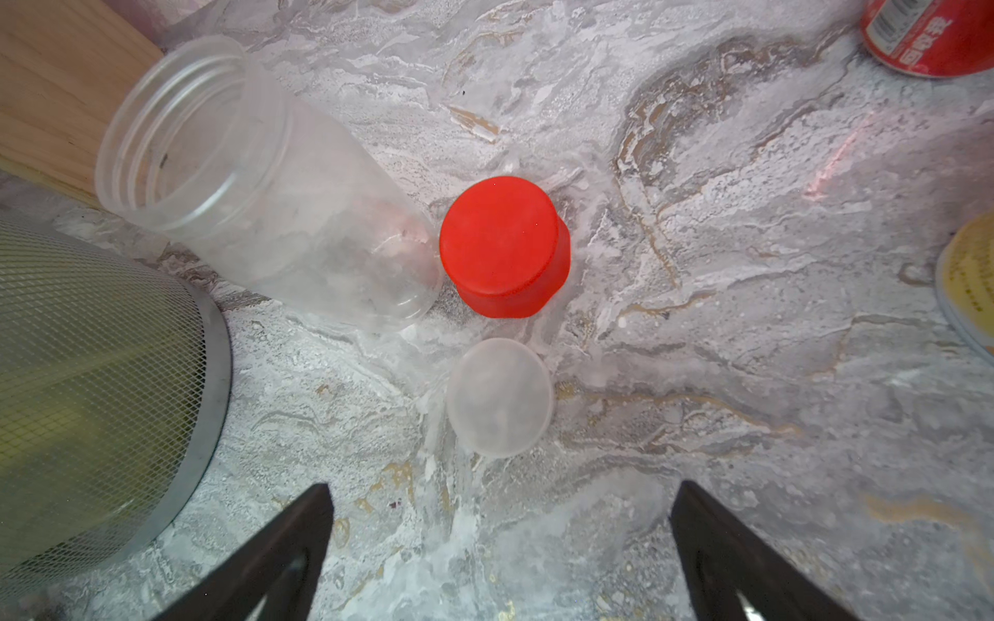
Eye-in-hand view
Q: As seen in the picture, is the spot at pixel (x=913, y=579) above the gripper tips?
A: No.
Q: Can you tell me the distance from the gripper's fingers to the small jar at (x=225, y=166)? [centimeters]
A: 11.7 centimetres.
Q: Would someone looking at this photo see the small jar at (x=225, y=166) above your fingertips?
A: Yes.
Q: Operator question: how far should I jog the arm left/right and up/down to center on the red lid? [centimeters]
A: Go 0.3 centimetres right and 3.7 centimetres up.
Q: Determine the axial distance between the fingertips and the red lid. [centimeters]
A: Around 11.2 centimetres forward.
